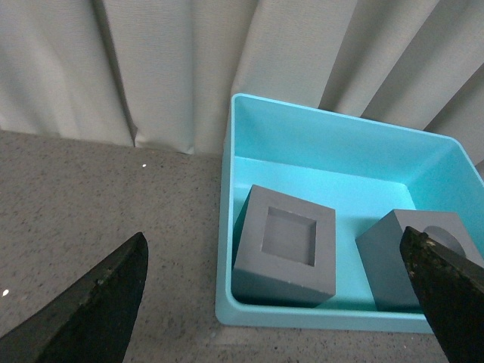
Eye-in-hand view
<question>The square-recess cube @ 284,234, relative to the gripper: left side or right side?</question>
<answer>right</answer>
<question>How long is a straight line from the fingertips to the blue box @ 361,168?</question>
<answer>398 millimeters</answer>
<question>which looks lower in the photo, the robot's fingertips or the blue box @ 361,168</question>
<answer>the robot's fingertips</answer>
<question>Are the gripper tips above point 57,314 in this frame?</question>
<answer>yes</answer>
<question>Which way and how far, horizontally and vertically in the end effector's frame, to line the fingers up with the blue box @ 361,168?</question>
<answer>173 millimeters to the right, then 138 millimeters down</answer>
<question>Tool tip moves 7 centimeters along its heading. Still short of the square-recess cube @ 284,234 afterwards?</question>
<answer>yes</answer>
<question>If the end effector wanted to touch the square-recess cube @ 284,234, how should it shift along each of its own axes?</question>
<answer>30 millimeters to the right, then 115 millimeters down, then 145 millimeters forward</answer>
